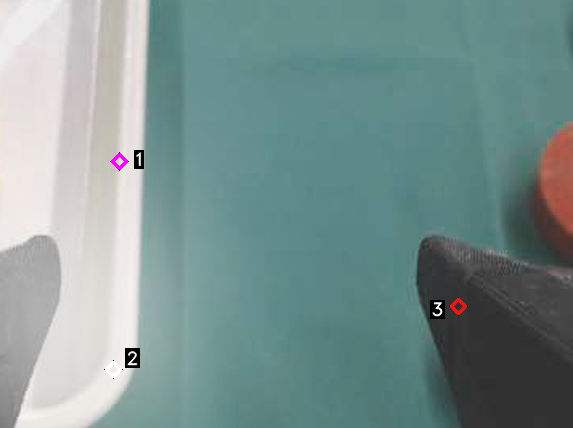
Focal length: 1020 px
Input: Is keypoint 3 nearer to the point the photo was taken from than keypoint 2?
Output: Yes
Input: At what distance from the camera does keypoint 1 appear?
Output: 14.9 inches
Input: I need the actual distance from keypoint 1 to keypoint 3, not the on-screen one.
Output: 9.9 inches
